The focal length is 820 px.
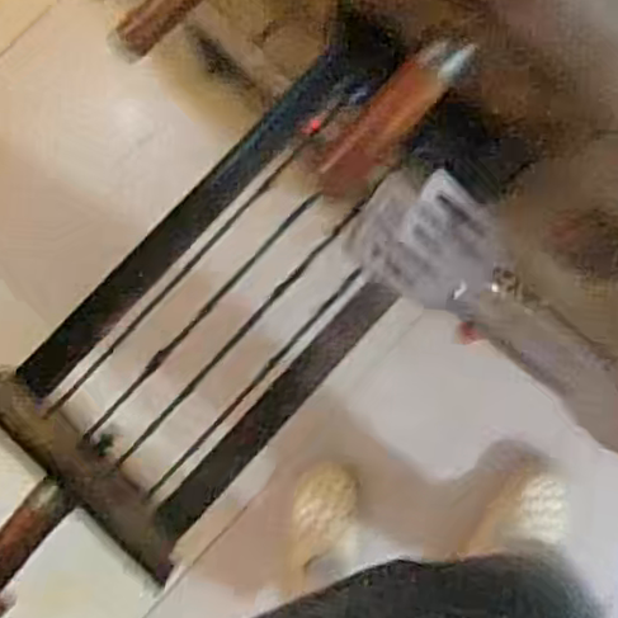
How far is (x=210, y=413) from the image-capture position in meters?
0.643

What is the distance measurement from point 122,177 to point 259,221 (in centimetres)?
125.7

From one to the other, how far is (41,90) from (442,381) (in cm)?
96.2

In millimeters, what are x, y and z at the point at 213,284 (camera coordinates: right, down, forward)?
(-76, -19, 650)

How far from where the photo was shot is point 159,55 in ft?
5.631

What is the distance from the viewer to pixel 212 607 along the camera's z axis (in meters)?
1.287

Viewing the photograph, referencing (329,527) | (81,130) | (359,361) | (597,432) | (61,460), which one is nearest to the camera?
(597,432)

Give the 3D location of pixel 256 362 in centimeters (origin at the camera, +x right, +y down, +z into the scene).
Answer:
(-4.1, 4.1, 64.6)

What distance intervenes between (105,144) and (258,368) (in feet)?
4.139

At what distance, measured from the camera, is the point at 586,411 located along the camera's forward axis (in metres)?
0.370

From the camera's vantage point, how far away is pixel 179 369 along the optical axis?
636 millimetres

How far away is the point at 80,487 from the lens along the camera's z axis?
60.3 centimetres

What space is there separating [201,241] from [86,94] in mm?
1166

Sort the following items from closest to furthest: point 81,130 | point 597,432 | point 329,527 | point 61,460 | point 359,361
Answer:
point 597,432 < point 61,460 < point 329,527 < point 359,361 < point 81,130

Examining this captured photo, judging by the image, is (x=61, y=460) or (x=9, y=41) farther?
(x=9, y=41)

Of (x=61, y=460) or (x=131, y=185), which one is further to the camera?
(x=131, y=185)

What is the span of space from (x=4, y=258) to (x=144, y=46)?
1199mm

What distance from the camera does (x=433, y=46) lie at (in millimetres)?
513

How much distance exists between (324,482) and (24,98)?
3.055ft

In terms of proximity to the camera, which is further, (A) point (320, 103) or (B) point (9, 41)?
(B) point (9, 41)

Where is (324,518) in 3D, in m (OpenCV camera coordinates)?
(0.022, 0.306, 1.235)

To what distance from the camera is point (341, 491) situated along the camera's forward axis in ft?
4.093

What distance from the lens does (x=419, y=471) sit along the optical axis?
1.360m
